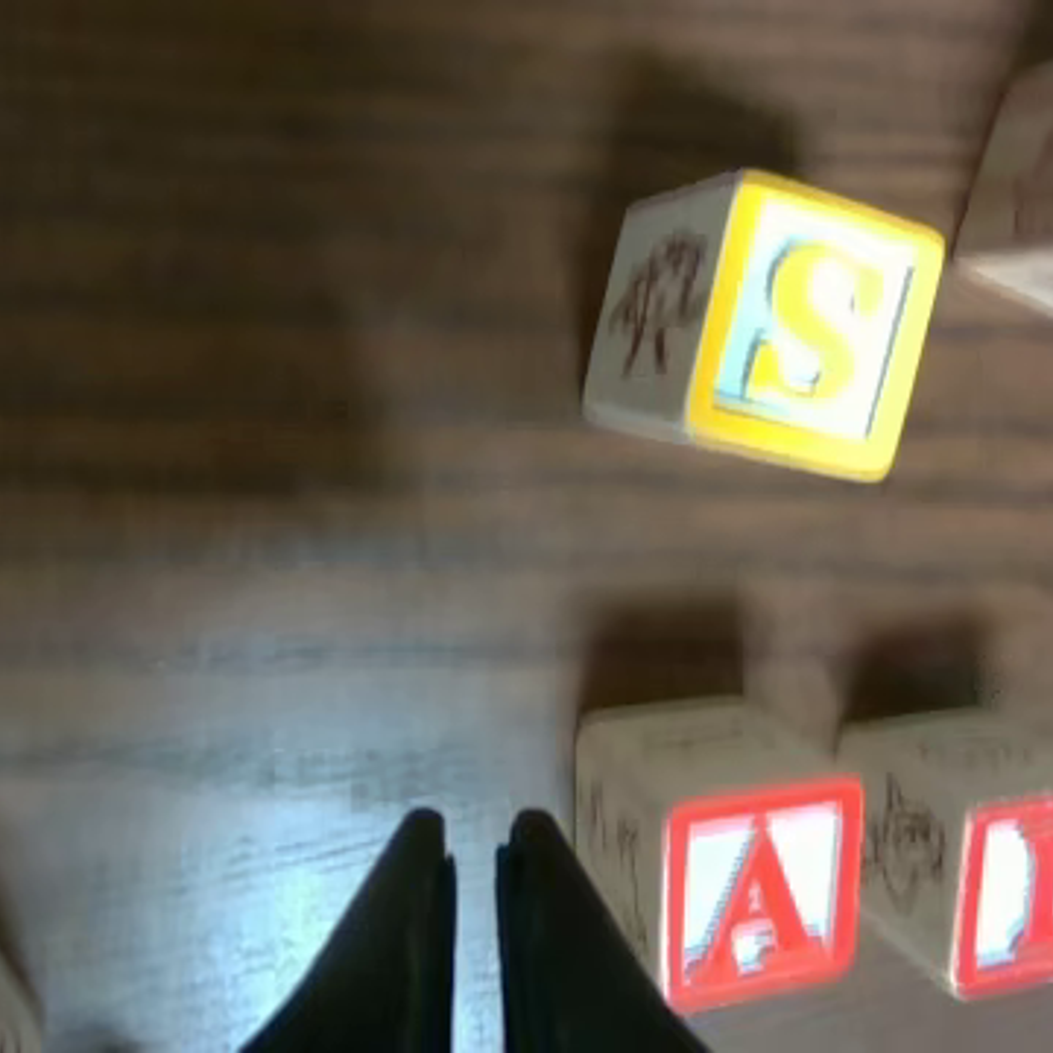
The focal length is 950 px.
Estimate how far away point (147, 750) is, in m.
0.129
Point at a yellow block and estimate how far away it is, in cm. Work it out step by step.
Pixel: (829, 267)
Opposite edges: (782, 460), (845, 201)
Apparent span = √((845 − 782)² + (460 − 201)²) = 267 px
Actual span ≈ 3.1 cm
Distance from the camera = focal length × actual span ÷ apparent span = 950 × 3.1 ÷ 267 = 11.0 cm
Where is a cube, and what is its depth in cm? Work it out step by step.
Pixel: (998, 829)
Opposite edges: (975, 712), (1016, 987)
Apparent span = √((1016 − 975)² + (987 − 712)²) = 278 px
Actual span ≈ 4.3 cm
Distance from the camera = focal length × actual span ÷ apparent span = 950 × 4.3 ÷ 278 = 14.7 cm
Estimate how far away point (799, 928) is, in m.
0.127
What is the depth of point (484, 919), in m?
0.148
